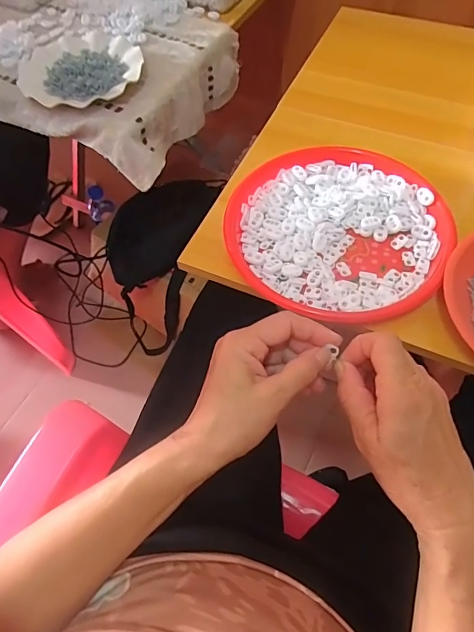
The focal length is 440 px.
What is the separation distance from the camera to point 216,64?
0.698 meters

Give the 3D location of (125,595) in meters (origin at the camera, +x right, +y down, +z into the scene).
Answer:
(-0.083, 0.208, 0.326)

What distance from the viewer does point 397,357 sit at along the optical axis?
11.58 inches

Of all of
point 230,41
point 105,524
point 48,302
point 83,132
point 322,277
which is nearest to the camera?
point 105,524

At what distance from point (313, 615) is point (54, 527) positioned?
200 millimetres

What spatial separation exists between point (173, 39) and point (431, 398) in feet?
2.205

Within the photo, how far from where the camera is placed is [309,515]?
50.0 centimetres

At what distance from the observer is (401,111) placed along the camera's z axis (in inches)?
24.63

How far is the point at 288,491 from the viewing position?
0.524m

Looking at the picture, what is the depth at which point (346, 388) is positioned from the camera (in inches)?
12.22

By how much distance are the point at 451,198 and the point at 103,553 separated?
565mm

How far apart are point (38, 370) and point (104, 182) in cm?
50.2

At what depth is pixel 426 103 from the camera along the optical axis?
624 millimetres

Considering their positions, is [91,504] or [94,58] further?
[94,58]

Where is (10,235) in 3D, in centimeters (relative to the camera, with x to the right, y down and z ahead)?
(-43.2, -15.2, 83.4)

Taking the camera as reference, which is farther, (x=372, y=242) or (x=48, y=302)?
(x=48, y=302)

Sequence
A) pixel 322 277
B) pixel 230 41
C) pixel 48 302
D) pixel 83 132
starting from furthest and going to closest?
pixel 48 302
pixel 230 41
pixel 83 132
pixel 322 277

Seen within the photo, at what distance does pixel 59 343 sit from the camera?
939mm

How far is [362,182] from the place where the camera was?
506 millimetres

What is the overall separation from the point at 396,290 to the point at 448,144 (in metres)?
0.293

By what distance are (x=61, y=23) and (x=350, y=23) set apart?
0.463m

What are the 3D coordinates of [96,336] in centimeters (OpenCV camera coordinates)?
(-31.9, 4.7, 99.2)

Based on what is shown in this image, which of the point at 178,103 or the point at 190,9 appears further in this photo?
the point at 190,9
